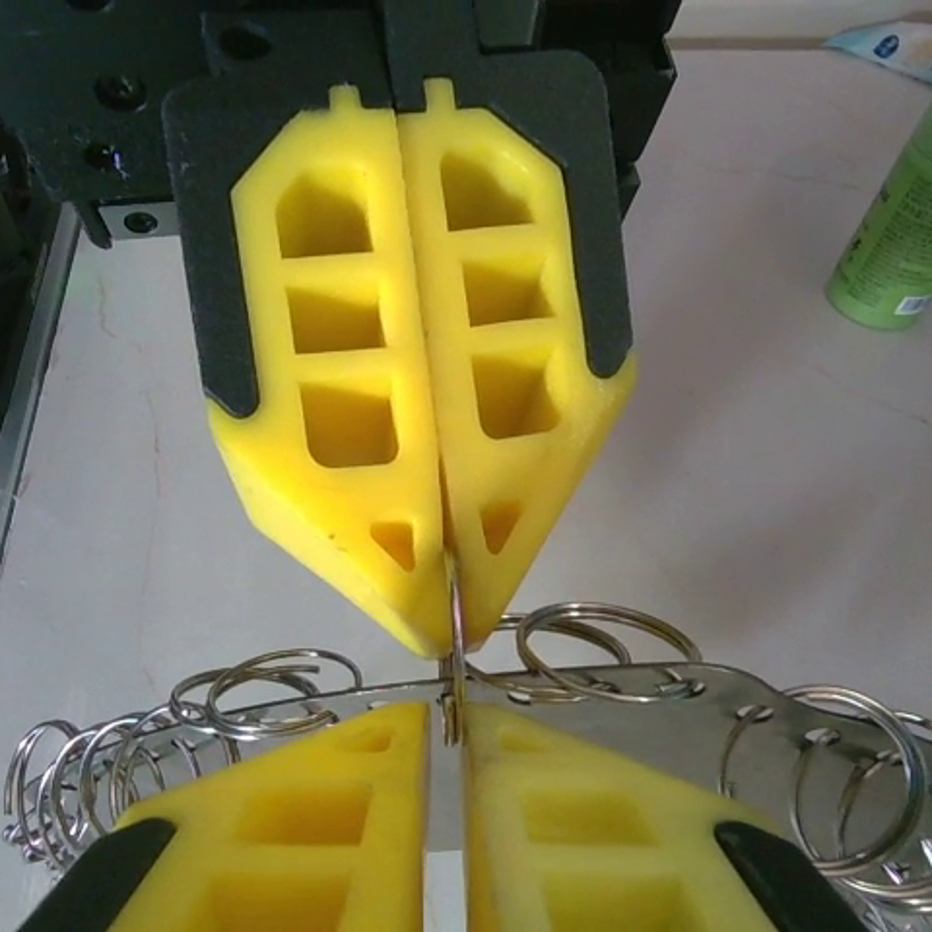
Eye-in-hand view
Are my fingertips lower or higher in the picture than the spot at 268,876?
higher
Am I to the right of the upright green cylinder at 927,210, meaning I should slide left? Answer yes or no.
no
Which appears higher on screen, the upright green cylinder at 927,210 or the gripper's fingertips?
the upright green cylinder at 927,210
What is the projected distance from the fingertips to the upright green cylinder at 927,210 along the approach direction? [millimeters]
299 millimeters
